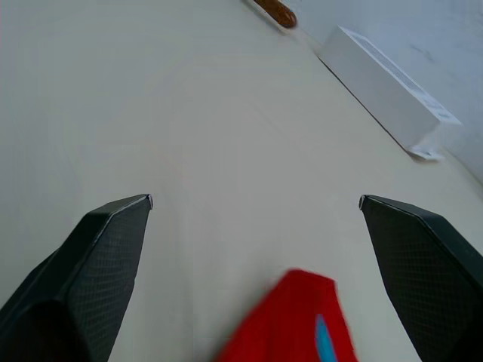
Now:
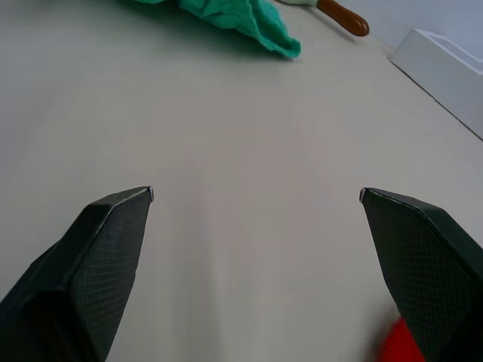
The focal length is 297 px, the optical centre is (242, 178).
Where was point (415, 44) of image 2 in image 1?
[339, 41]
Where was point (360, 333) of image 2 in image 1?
[213, 313]
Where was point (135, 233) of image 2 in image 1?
on the gripper
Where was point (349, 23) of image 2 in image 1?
[278, 14]
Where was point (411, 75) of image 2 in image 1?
[335, 71]
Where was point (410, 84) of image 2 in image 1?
[332, 79]
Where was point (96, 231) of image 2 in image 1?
on the gripper
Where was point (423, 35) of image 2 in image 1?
[346, 33]
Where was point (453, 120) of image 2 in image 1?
[366, 115]
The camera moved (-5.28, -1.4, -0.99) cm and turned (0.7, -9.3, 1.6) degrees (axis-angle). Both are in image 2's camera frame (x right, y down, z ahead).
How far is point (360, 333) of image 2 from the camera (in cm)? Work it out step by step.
In image 1: (213, 313)
Lens distortion: small
Without the rotation = (213, 313) rotated by (-0.7, 9.3, -1.6) degrees = (265, 317)
Disparity in x = 265 - 360 = -95 px
Pixels from centre = 265 - 242 = 23 px
Depth = (focal length * move right - pixels from centre * move ahead) / disparity = (297 * (-5.28) - 23 * (-0.99)) / (-95) = (-1568.16 - (-22.77)) / (-95) = -1545.39 / (-95) = 16.3 cm
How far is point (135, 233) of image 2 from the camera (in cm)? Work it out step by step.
In image 1: it moves with the camera, so can't triangulate
Estimated depth ~ 8.6 cm
